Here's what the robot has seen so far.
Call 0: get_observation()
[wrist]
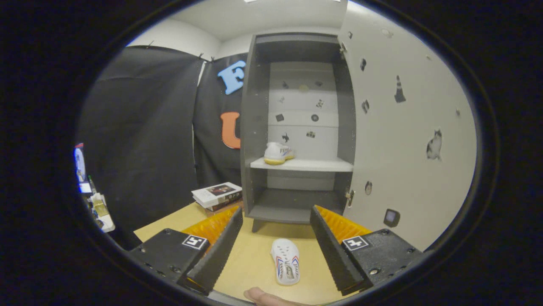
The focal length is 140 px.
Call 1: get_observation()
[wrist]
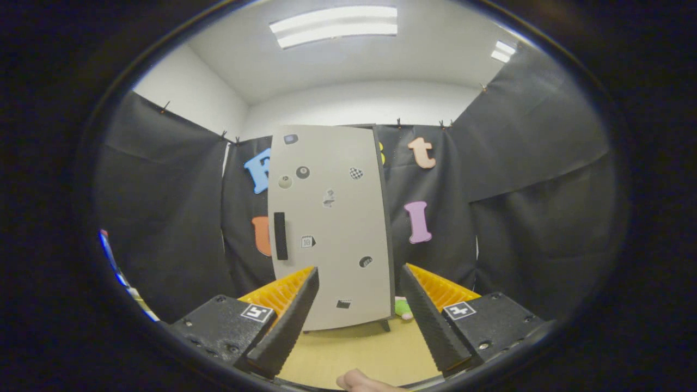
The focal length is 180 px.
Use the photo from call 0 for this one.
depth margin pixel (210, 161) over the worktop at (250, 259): 29 inches.
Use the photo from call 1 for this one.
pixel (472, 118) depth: 39 inches.
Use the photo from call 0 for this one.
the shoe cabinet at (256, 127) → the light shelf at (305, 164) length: 9 inches.
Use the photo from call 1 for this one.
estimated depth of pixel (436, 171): 42 inches.
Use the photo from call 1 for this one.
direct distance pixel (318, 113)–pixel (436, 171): 57 inches.
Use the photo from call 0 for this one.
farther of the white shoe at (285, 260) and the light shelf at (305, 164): The light shelf.
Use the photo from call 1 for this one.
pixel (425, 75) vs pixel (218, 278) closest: Pixel (218, 278).
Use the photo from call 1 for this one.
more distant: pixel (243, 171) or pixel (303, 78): Pixel (303, 78).
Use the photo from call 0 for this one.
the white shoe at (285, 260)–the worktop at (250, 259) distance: 5 inches.
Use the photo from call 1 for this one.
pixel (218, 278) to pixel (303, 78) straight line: 103 inches.
